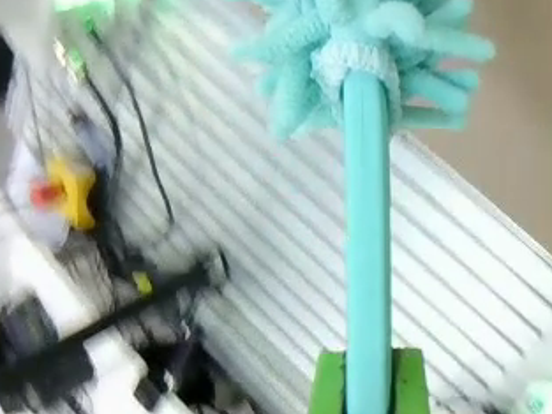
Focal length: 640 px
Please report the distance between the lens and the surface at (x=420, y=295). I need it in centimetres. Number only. 62.7
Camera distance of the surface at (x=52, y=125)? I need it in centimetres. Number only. 91.7
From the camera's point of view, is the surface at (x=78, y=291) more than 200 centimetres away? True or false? False.
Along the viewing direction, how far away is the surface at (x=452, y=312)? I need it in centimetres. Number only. 61.0
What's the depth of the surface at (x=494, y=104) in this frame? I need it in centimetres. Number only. 38.2
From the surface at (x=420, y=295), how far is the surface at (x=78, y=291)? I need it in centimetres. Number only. 47.3
